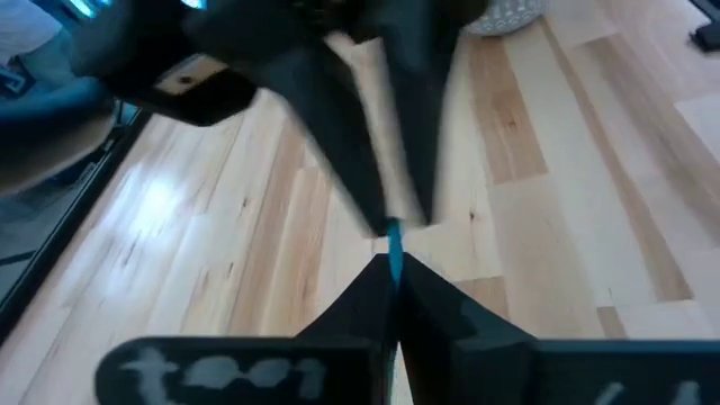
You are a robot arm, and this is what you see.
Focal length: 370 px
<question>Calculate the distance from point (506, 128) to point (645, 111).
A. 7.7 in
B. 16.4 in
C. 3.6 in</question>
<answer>C. 3.6 in</answer>
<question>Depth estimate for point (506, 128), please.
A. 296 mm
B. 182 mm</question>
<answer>A. 296 mm</answer>
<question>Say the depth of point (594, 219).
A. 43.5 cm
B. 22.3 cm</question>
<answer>B. 22.3 cm</answer>
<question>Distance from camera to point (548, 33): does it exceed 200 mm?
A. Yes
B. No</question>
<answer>A. Yes</answer>
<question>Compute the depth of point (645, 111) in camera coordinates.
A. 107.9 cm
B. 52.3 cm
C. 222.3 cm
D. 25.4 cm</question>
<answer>D. 25.4 cm</answer>
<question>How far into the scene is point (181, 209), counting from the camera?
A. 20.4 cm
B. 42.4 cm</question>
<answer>B. 42.4 cm</answer>
